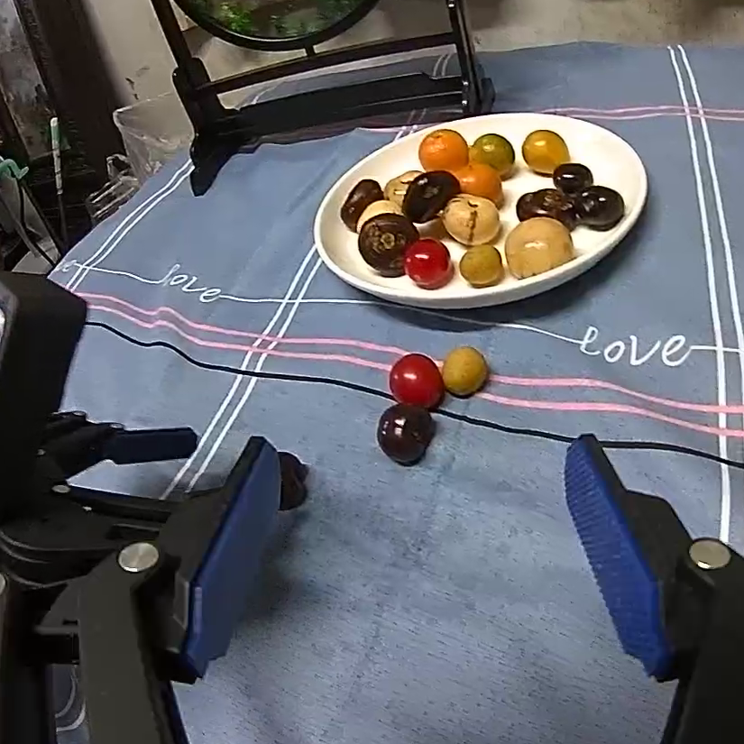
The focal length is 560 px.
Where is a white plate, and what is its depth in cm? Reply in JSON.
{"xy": [615, 165], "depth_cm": 41.1}
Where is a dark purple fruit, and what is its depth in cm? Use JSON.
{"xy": [405, 430], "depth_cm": 28.5}
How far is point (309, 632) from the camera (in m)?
0.224
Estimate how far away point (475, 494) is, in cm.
26.6
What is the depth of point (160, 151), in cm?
122.4
